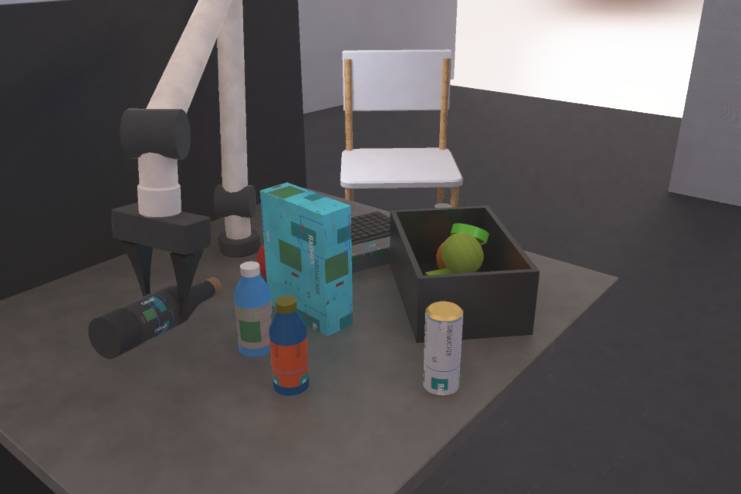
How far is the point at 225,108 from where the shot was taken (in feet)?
4.470

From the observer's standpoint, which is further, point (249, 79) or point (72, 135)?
point (249, 79)

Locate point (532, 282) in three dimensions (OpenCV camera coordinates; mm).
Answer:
(265, 59, 1104)

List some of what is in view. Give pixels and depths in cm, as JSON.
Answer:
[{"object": "box", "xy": [309, 254], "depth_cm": 111.1}]

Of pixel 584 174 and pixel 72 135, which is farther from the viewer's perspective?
pixel 584 174

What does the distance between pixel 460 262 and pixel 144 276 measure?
1.727 feet

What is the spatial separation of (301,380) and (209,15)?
2.064 feet

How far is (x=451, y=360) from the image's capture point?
96.5cm

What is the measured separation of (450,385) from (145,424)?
0.433 m

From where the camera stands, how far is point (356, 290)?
129.4 cm

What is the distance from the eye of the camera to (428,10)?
6.007 meters

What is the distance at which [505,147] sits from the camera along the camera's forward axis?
440.4 cm

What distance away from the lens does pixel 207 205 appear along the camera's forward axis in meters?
1.592

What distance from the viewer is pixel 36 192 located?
1.266 metres

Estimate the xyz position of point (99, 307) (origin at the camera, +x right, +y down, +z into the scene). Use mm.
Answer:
(-495, 111, 1239)

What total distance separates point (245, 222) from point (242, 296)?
1.322 feet

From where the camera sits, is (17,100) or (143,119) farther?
(17,100)

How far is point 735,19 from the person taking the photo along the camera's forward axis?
3.165 meters
